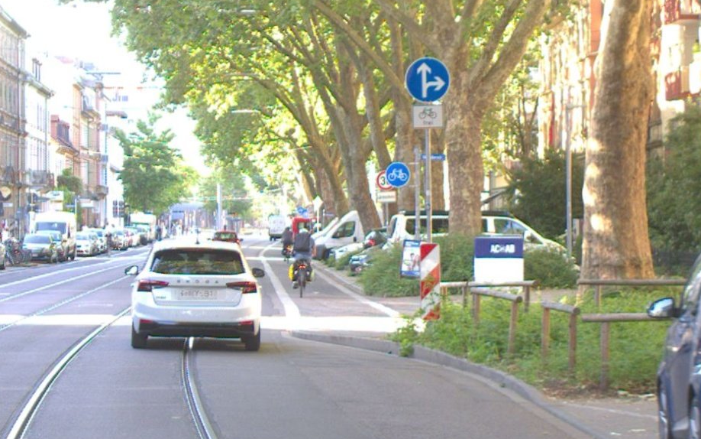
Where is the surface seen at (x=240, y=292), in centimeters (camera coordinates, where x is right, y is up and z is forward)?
(-139, -92, 3323)

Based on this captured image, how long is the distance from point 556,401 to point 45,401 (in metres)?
4.94

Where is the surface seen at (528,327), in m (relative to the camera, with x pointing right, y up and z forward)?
(2.18, -1.32, 32.30)

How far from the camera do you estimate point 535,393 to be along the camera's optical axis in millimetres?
26533

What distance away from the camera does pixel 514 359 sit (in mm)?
30392

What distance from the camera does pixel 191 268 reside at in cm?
3353

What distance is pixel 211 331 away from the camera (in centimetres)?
3349

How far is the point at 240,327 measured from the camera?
110 feet

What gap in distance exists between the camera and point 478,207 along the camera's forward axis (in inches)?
2618

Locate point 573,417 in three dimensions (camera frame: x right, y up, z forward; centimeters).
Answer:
(197, -173, 2318)

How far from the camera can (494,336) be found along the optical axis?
32.8 metres

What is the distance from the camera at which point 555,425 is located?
22.0 meters

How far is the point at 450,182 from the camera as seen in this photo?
77.8 m
